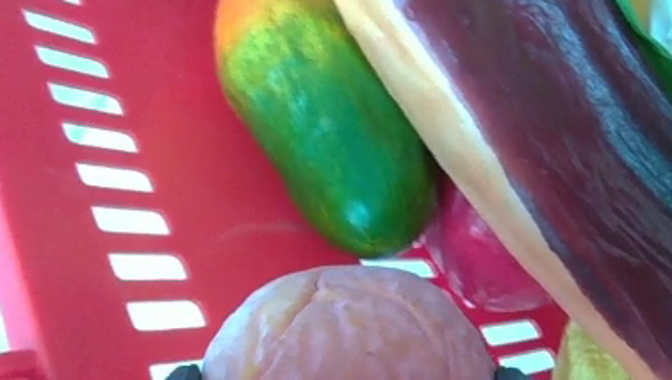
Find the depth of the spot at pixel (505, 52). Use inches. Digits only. 7.5
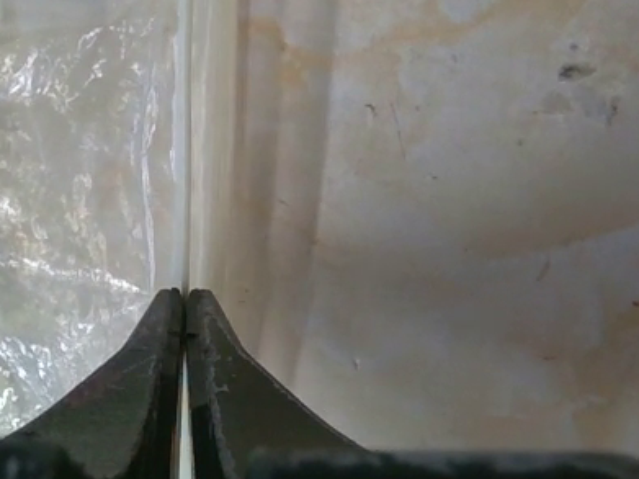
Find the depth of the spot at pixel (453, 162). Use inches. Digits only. 5.3
